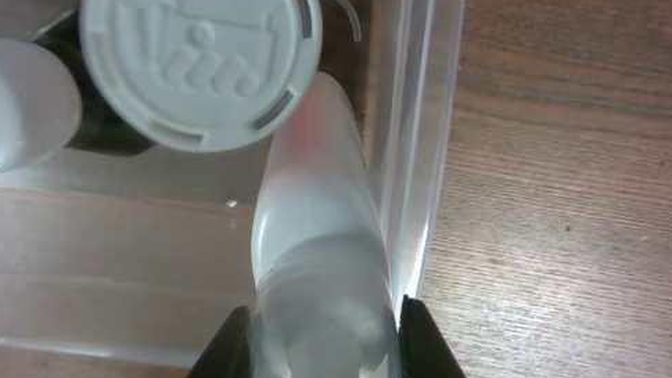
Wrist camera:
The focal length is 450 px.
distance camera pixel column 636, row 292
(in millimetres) Pixel column 636, row 292 lies at roughly 240 millimetres from the camera.
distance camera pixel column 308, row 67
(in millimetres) Pixel column 308, row 67 lies at roughly 67 millimetres from the camera.
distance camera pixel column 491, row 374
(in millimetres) Pixel column 491, row 374 lies at roughly 261 millimetres from the camera.
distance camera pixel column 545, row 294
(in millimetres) Pixel column 545, row 294 lies at roughly 242 millimetres from the camera.
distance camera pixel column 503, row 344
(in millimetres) Pixel column 503, row 344 lies at roughly 253 millimetres from the camera.
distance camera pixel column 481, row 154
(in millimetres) Pixel column 481, row 154 lies at roughly 216 millimetres from the camera.
